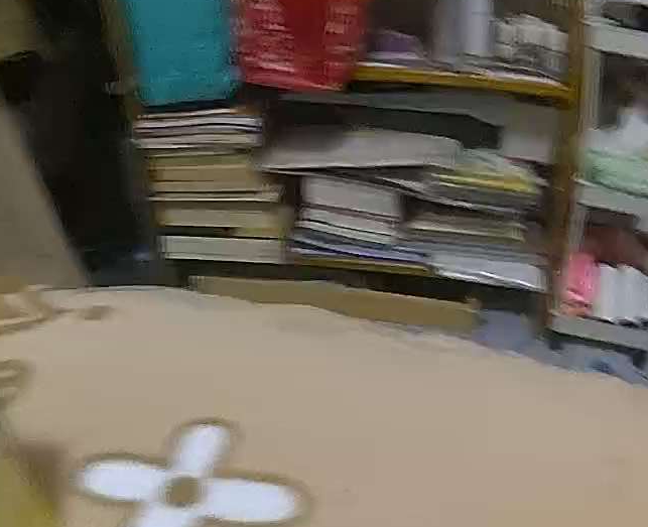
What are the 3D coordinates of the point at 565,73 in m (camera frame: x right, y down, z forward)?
(0.365, -0.283, 0.839)

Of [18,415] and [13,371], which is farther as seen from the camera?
[13,371]

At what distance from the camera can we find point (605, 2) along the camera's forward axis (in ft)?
2.438

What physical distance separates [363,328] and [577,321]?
0.705 metres

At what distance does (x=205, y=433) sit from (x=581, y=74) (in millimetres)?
740

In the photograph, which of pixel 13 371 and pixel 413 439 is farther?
pixel 13 371

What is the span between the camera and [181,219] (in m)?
1.024

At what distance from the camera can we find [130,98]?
3.048 feet

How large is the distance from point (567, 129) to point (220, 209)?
1.857 ft

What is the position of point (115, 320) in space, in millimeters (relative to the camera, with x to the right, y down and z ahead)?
(-138, 37, 397)

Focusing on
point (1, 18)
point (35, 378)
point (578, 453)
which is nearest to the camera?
point (578, 453)

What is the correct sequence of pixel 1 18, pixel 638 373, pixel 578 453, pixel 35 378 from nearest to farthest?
pixel 578 453, pixel 35 378, pixel 1 18, pixel 638 373

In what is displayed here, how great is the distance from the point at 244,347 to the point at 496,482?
0.171 m

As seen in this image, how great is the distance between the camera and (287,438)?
12.00 inches

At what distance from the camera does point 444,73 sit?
2.805ft

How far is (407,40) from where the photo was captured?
3.092ft

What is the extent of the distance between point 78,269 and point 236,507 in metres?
0.838

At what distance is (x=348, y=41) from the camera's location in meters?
0.794

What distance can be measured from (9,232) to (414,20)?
75.9cm

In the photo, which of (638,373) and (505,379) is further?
(638,373)

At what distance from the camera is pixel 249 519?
258mm

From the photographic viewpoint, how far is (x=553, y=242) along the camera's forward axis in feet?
3.150

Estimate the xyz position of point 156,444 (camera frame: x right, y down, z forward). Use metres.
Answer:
(-0.084, 0.092, 0.299)
